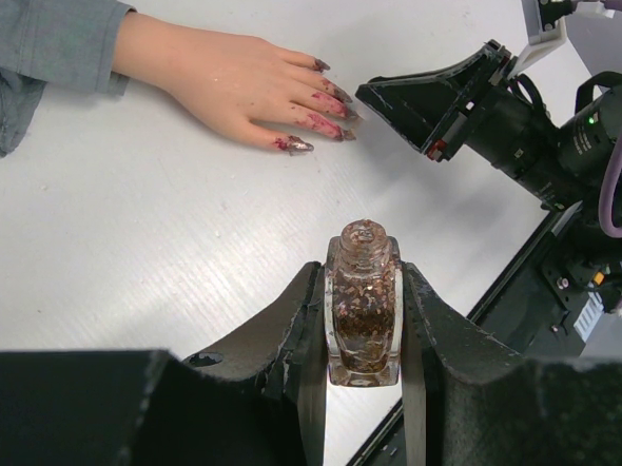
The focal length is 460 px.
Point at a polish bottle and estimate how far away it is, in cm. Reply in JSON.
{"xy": [363, 268], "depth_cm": 12.0}
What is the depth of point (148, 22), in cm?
31.8
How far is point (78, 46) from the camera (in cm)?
29.0
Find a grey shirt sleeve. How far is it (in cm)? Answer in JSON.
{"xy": [18, 23], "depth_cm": 27.6}
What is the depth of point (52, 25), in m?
0.282
